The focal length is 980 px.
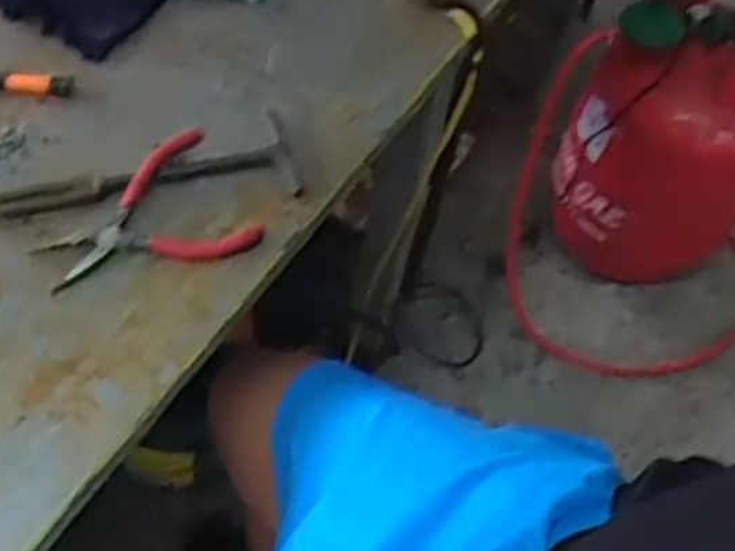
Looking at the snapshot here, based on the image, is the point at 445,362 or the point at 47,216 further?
the point at 445,362

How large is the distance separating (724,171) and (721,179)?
0.075ft

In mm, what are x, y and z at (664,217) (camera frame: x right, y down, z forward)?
(456, -89, 1520)

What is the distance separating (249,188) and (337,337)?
65.9 centimetres

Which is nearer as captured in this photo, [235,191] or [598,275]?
[235,191]

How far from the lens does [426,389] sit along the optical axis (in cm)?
145.3

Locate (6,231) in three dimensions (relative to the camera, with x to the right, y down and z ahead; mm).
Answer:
(-253, -31, 672)

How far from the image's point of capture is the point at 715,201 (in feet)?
4.912

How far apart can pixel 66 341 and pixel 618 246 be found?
1.139 meters

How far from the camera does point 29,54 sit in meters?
0.740

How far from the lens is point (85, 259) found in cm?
65.6

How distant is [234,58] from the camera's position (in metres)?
0.812

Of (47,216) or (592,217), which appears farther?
(592,217)

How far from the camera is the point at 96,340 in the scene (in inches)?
25.12

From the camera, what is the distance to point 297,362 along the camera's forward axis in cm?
79.8

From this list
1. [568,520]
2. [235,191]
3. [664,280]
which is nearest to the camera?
[568,520]

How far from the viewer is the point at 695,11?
1.320 m

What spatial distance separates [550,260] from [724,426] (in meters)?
0.381

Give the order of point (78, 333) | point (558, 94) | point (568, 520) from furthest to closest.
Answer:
point (558, 94) > point (78, 333) > point (568, 520)

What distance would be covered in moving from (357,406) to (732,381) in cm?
106.0

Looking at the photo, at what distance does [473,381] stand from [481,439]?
2.993 ft

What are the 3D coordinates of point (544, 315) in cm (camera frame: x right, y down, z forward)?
(28.2, 6.3, 157.1)

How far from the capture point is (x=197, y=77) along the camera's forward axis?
29.19 inches
